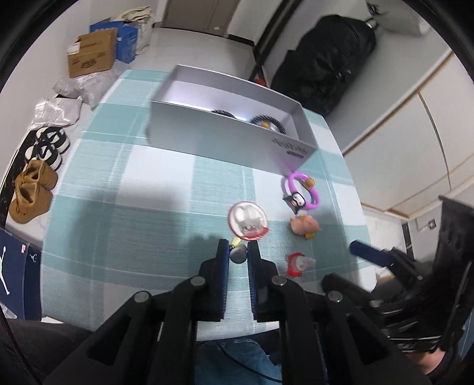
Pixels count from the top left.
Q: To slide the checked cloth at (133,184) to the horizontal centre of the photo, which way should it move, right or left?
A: right
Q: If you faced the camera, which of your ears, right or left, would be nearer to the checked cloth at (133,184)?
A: right
